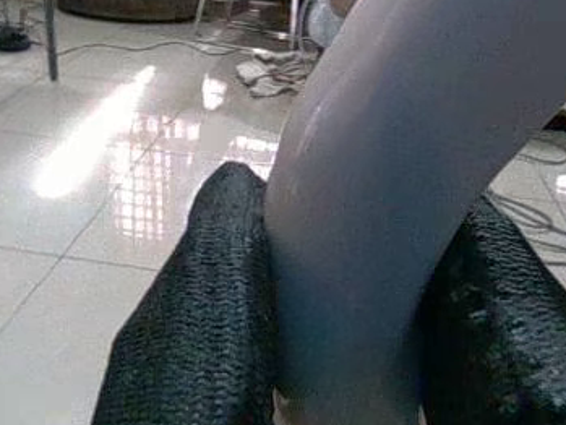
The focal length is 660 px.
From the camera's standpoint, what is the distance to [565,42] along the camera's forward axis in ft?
0.201

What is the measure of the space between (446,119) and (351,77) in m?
0.013

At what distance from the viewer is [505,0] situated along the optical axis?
60mm

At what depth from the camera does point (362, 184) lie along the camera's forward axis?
67 millimetres

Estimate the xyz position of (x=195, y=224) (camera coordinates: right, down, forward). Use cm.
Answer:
(-1.1, 0.2, 8.6)

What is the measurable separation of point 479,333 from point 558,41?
2.9 cm

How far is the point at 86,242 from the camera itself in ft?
4.218

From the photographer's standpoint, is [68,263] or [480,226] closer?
[480,226]

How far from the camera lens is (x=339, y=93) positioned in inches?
2.84

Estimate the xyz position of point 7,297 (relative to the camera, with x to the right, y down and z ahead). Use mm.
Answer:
(-466, 143, 1122)

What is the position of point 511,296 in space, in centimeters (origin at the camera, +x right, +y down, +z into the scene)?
(2.2, 0.8, 6.3)

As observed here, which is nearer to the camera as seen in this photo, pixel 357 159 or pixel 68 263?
pixel 357 159

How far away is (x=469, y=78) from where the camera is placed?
0.062 m

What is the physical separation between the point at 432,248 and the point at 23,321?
3.640 feet

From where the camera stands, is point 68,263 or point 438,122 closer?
point 438,122

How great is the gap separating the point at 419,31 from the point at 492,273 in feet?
0.081

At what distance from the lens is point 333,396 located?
0.081 meters

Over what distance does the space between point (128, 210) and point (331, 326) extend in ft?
4.490

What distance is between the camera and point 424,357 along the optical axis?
0.076 meters

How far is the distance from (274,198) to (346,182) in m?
0.017

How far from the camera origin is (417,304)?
73 mm
